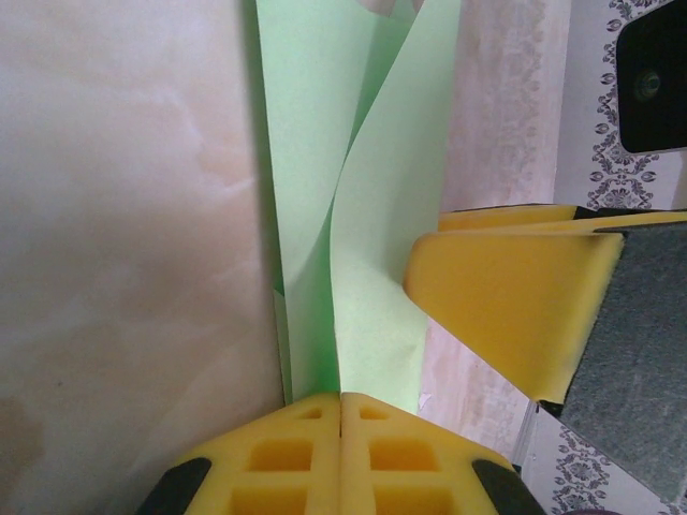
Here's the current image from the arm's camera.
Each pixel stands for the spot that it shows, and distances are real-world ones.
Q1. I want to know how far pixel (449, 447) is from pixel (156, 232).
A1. Approx. 0.057 m.

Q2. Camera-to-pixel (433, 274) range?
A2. Approx. 0.095 m.

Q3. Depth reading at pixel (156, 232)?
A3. Approx. 0.062 m.

